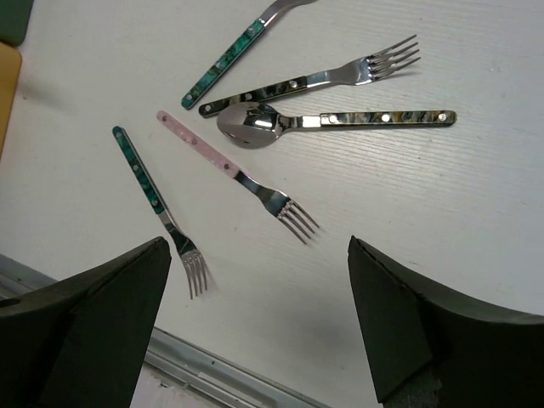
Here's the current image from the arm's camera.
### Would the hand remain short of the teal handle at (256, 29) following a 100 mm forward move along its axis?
yes

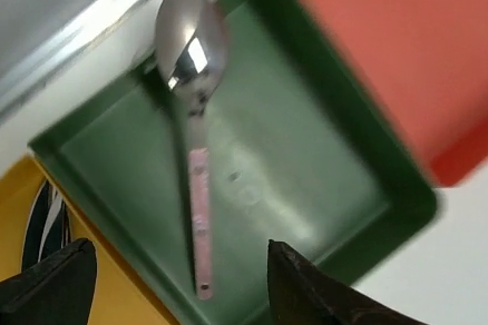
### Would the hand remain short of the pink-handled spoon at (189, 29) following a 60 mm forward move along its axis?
yes

